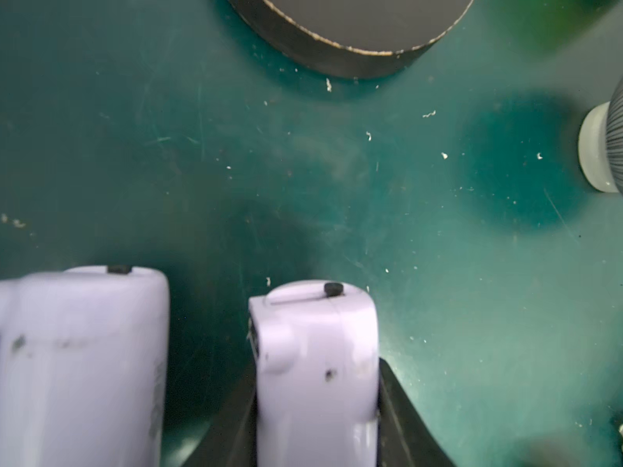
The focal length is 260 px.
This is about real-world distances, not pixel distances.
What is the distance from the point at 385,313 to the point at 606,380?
0.520 feet

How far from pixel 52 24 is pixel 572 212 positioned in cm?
24.6

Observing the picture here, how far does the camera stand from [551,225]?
0.468ft

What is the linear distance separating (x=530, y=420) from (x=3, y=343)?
0.717 ft

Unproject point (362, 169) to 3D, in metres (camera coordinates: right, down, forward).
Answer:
(0.022, -0.026, 0.113)

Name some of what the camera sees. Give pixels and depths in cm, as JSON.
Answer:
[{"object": "small black nub", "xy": [333, 288], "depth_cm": 8.3}]

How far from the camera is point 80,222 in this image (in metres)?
0.088

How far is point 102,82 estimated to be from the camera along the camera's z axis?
87 millimetres

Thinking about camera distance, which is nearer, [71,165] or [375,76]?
[71,165]

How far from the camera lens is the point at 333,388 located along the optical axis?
71mm

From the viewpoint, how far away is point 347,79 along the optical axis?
109mm

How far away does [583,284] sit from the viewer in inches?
5.94

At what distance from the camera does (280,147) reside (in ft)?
0.339

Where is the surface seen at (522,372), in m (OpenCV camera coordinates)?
(0.113, 0.070, 0.141)

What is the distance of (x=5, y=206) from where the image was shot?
0.271 feet

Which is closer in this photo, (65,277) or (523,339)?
(65,277)

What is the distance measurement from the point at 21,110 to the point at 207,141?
5.5cm

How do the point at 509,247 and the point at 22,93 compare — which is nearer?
the point at 22,93
